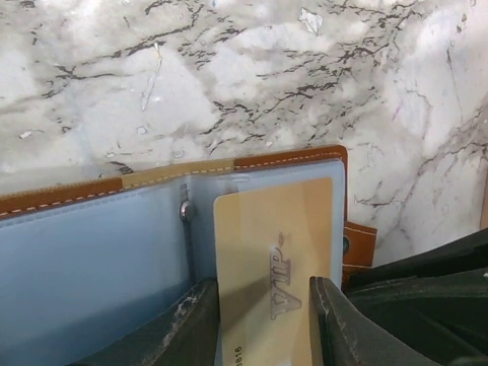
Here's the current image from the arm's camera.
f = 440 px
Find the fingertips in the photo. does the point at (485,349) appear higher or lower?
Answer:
lower
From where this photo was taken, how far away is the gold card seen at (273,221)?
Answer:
about 15.1 cm
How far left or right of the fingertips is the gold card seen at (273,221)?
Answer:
0.2 cm to the right
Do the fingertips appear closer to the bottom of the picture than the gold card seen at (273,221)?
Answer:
yes
